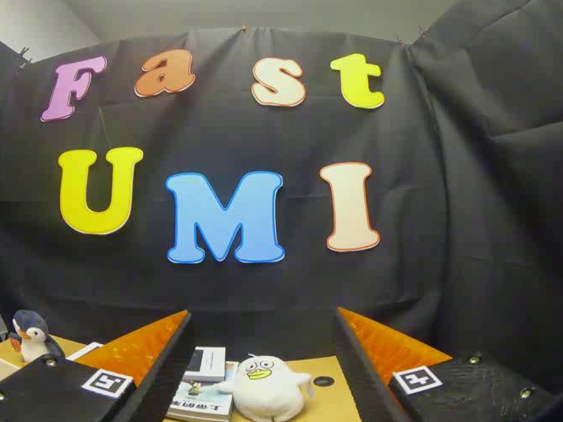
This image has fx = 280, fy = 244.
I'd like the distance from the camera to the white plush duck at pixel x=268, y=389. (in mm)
Depth: 442 mm.
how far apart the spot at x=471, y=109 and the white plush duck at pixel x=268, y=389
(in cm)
102.4 cm or so.
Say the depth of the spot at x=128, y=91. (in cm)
It's 86.0 cm away.
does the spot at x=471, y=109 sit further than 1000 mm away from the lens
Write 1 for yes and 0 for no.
0
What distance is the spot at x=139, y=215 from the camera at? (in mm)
That's 808 mm.
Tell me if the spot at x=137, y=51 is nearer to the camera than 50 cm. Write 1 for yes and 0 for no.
0
